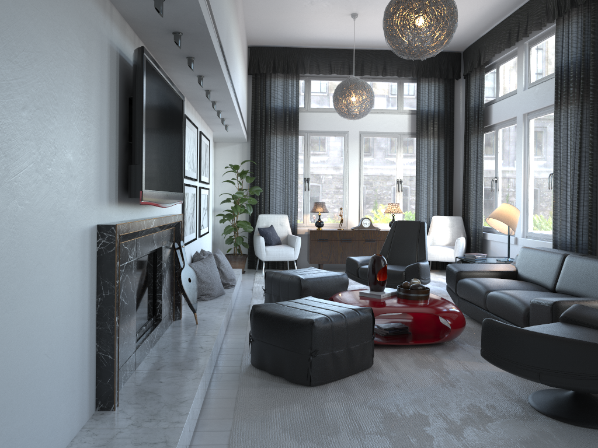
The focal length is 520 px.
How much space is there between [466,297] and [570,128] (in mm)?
2015

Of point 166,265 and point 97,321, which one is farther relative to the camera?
point 166,265

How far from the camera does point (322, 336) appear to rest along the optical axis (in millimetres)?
2851

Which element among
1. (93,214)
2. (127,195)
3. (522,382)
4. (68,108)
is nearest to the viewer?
(68,108)

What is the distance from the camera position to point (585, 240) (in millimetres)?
4813

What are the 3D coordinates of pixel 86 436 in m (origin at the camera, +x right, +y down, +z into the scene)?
(-0.78, 0.85, 1.90)

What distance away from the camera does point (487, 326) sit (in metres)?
2.55

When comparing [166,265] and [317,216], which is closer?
[166,265]

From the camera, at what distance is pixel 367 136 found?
785 centimetres

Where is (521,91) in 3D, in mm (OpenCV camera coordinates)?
(2665, -1345, 6206)

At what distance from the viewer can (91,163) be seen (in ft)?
6.69

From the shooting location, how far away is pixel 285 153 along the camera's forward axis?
25.0 feet

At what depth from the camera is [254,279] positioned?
21.7 feet

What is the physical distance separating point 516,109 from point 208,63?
445 centimetres

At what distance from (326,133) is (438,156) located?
1.73 metres

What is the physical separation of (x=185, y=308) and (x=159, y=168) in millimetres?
1736

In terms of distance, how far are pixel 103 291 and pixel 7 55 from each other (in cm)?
106

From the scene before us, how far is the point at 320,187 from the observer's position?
784 centimetres

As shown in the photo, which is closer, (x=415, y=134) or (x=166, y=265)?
(x=166, y=265)

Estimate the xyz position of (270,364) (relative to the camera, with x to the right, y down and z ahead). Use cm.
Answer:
(-17, 94, 301)

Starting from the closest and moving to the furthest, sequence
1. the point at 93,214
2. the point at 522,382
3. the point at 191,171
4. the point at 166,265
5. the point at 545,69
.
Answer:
the point at 93,214
the point at 522,382
the point at 166,265
the point at 191,171
the point at 545,69

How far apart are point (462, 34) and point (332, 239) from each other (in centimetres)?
332

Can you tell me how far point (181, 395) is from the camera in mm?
2302
